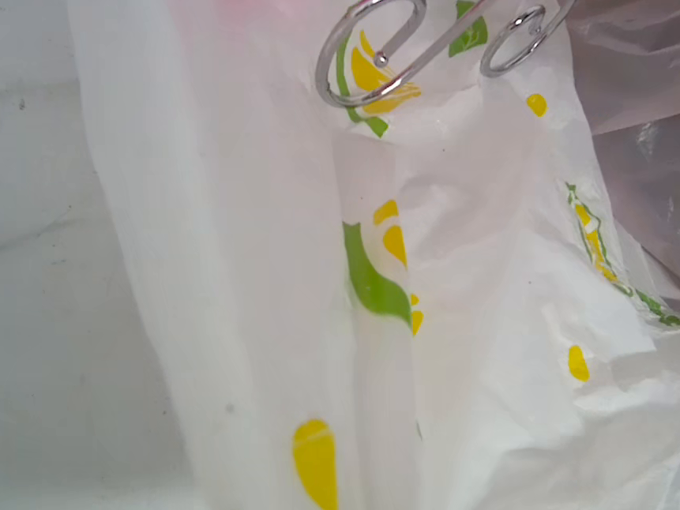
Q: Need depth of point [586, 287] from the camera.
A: Point [586, 287] sits about 24.0 cm away.
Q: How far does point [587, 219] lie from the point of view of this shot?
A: 25.9 cm, roughly.
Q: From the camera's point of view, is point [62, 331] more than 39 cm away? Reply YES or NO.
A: NO.
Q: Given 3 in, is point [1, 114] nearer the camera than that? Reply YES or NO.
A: NO.
